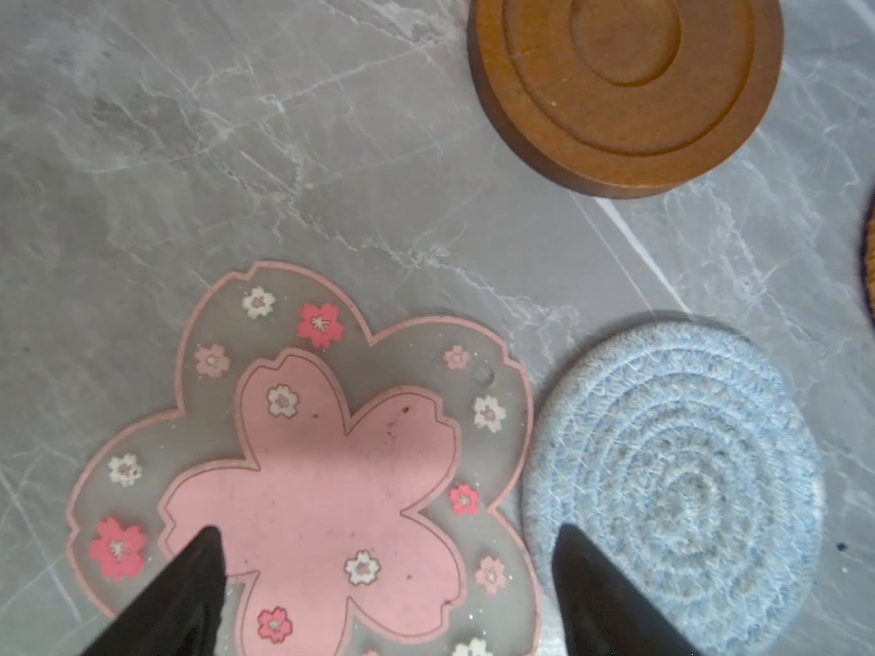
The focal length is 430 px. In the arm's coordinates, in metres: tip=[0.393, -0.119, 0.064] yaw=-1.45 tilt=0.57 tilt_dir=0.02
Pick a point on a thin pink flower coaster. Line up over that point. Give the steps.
Thin pink flower coaster: pixel (322, 481)
Spot straight below the gripper: (376, 484)
Error right in the picture ~ -0.018 m
Error up in the picture ~ 0.001 m
Picture right, in the arm's axes = (cos(yaw), sin(yaw)) = (cos(-1.45), sin(-1.45)) = (0.121, -0.993)
Picture up, in the arm's axes = (-sin(yaw), cos(yaw)) = (0.993, 0.121)
Move = error right * picture right + error up * picture up = -0.018 * (0.121, -0.993) + 0.001 * (0.993, 0.121) = (-0.001, 0.018) m
Goal = tip + move = (0.393, -0.119) + (-0.001, 0.018) = (0.392, -0.101) m
Distance to move = sqrt((-0.001)**2 + 0.018**2) = 0.018 m
Lined up to begin with (within 0.02 m)? 0.018 < 0.02, so yes
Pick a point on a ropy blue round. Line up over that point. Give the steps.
Ropy blue round: pixel (674, 494)
Spot straight below the gripper: (376, 484)
Error right in the picture ~ 0.099 m
Error up in the picture ~ -0.003 m
Picture right, in the arm's axes = (cos(yaw), sin(yaw)) = (cos(-1.45), sin(-1.45)) = (0.121, -0.993)
Picture up, in the arm's axes = (-sin(yaw), cos(yaw)) = (0.993, 0.121)
Move = error right * picture right + error up * picture up = 0.099 * (0.121, -0.993) + (-0.003) * (0.993, 0.121) = (0.009, -0.099) m
Goal = tip + move = (0.393, -0.119) + (0.009, -0.099) = (0.402, -0.218) m
Distance to move = sqrt(0.009**2 + (-0.099)**2) = 0.099 m
Lined up to begin with (within 0.02 m)? 0.099 >= 0.02, so no
